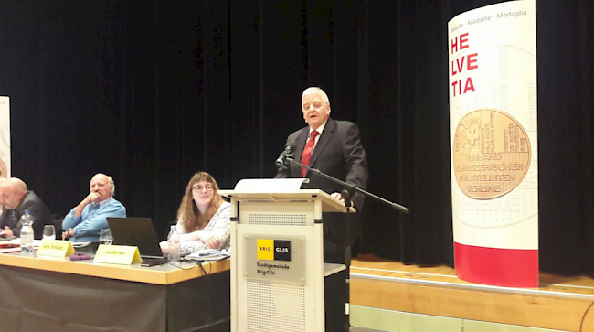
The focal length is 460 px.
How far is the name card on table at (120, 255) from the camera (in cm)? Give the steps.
Edges: (93, 257), (142, 260)
Real size across the view ≈ 22.7 cm
Size in the image = √((142 - 93)² + (260 - 257)²) = 49 px
Distance from the camera = focal length × real size / size in the image = 460 × 22.7 / 49 = 213.1 cm
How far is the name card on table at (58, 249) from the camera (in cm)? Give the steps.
Edges: (36, 251), (75, 251)
Real size across the view ≈ 20.1 cm
Size in the image = 75 - 36 = 39 px
Distance from the camera = focal length × real size / size in the image = 460 × 20.1 / 39 = 237.1 cm
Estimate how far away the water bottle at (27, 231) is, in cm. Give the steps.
Edges: (27, 210), (26, 252)
Real size across the view ≈ 24.5 cm
Size in the image = √((27 - 26)² + (252 - 210)²) = 42 px
Distance from the camera = focal length × real size / size in the image = 460 × 24.5 / 42 = 268.3 cm
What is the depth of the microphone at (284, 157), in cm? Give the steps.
Edges: (291, 146), (277, 168)
Real size across the view ≈ 12.4 cm
Size in the image = √((291 - 277)² + (168 - 146)²) = 26 px
Distance from the camera = focal length × real size / size in the image = 460 × 12.4 / 26 = 219.4 cm
